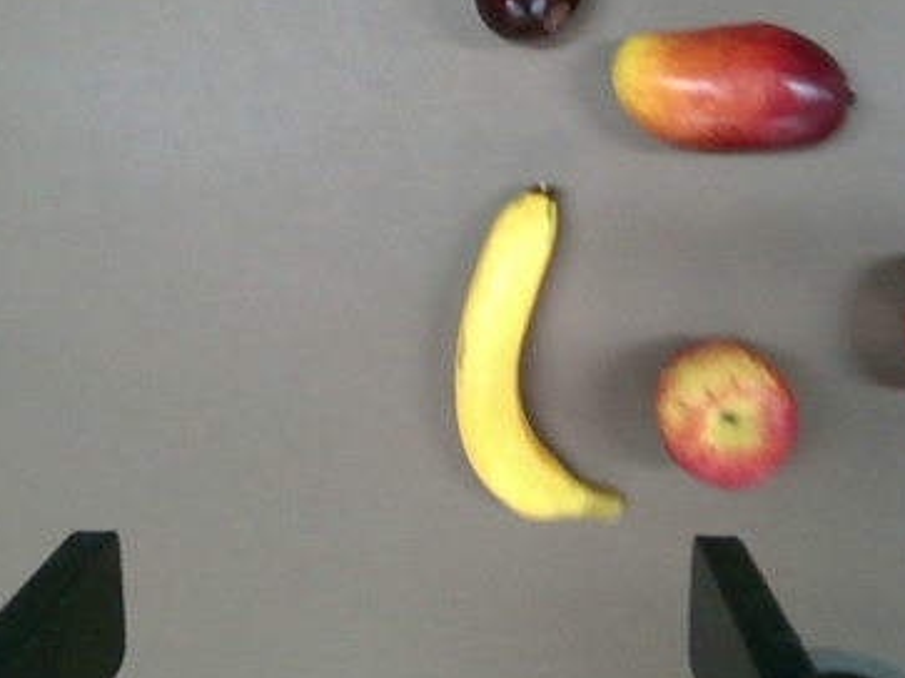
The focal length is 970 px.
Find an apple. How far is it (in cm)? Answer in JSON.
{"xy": [726, 410], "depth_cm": 48.9}
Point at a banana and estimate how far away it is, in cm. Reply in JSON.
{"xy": [509, 362], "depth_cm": 53.3}
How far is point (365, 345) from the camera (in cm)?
57.0
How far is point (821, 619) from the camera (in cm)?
55.3
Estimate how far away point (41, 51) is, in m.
0.578
